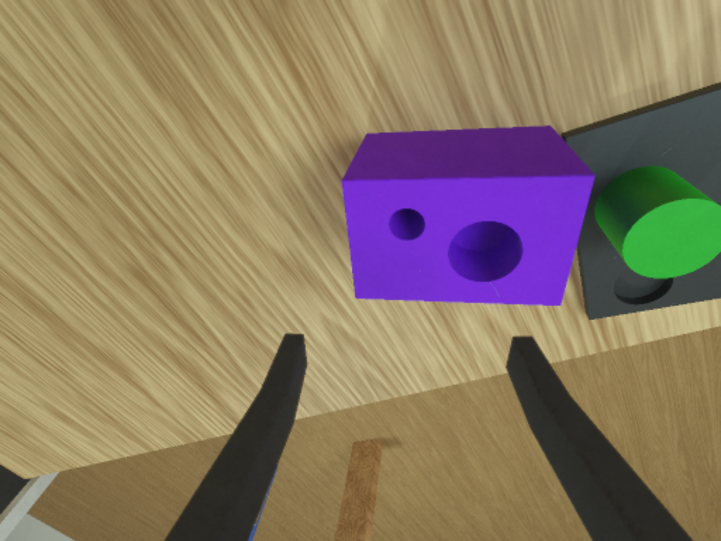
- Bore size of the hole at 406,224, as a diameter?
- about 1.8 cm
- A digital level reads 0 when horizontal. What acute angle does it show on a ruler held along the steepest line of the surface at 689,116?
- about 0°
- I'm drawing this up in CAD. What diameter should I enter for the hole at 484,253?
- about 3.5 cm
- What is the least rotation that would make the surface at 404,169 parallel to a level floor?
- about 90°
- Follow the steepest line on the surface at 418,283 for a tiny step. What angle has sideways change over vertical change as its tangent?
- about 90°
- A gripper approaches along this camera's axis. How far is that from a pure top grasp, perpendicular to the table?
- about 36°
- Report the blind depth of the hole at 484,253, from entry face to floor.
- about 3.1 cm
